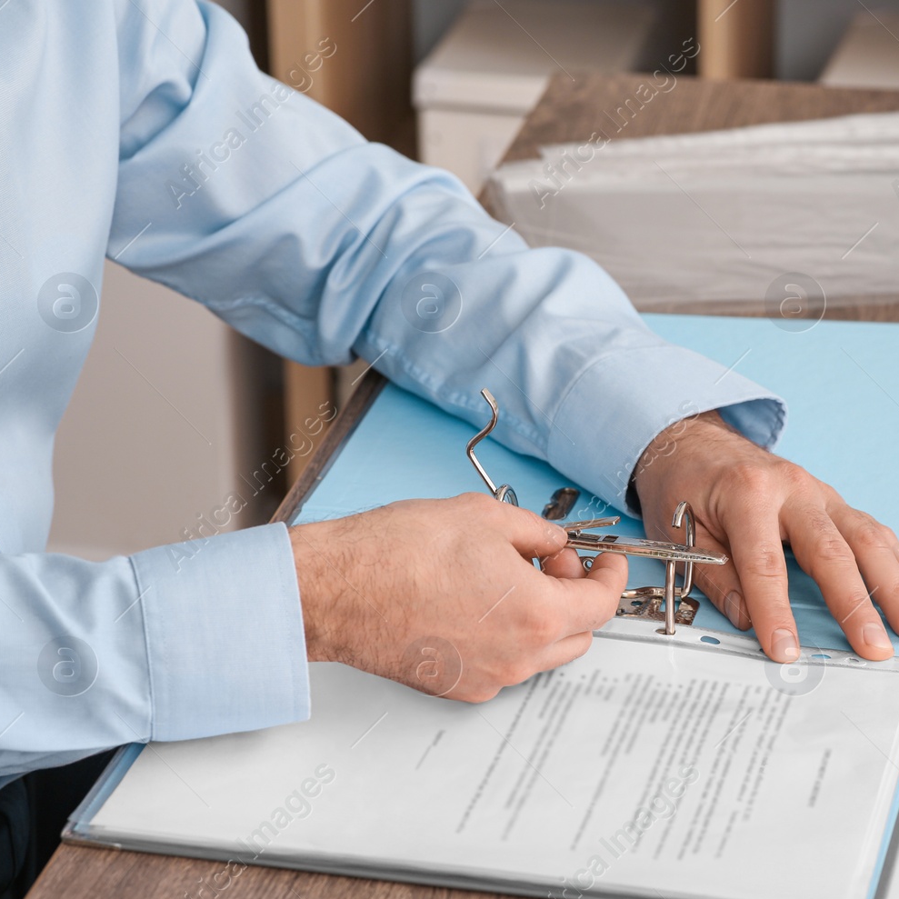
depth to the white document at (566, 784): 68.5 centimetres
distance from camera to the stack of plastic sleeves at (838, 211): 106.8 centimetres
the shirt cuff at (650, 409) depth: 84.1 centimetres
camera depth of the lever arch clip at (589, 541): 75.8 centimetres
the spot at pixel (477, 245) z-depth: 93.2 centimetres
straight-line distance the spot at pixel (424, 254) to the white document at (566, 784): 32.9 centimetres
